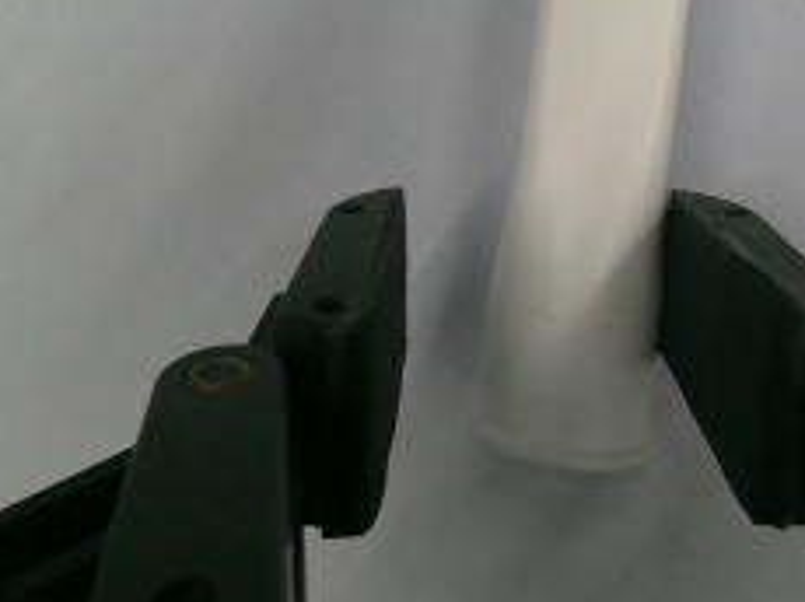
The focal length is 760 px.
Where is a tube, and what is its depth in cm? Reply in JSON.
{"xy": [603, 176], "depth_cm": 9.6}
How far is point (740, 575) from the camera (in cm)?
12.2
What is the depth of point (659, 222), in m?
0.09
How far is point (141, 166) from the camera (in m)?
0.13
